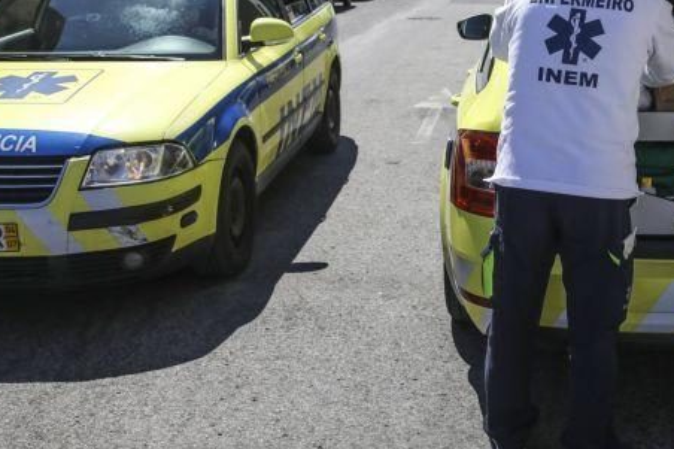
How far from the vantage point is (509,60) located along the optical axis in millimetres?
3402

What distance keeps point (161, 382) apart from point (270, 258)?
1.67 metres

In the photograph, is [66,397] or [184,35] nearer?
[66,397]

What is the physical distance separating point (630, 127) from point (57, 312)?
9.92 feet

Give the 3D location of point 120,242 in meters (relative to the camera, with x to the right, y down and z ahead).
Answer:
(-0.93, 0.07, 4.86)

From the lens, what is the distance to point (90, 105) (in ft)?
17.0

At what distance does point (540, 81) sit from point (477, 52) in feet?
41.3

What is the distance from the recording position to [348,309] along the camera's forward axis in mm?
5151

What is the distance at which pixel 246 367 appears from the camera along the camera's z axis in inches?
178

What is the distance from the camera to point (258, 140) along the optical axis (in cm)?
611

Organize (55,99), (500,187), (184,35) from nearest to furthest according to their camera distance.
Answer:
(500,187)
(55,99)
(184,35)

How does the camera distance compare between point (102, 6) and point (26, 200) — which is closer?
point (26, 200)

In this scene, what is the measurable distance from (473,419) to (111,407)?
135 cm

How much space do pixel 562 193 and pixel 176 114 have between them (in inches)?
97.6

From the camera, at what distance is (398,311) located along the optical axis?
511cm

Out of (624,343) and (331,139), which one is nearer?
(624,343)

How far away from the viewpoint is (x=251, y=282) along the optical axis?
558cm

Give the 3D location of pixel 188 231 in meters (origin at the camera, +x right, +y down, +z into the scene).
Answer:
(-0.67, 0.03, 5.13)

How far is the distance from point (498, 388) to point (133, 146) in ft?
7.11

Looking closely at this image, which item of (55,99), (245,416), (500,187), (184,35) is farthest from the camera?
(184,35)

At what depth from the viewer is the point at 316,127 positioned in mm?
8146

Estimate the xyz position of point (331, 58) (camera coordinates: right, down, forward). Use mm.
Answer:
(-37, -1307, 8582)

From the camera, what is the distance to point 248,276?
5671 mm
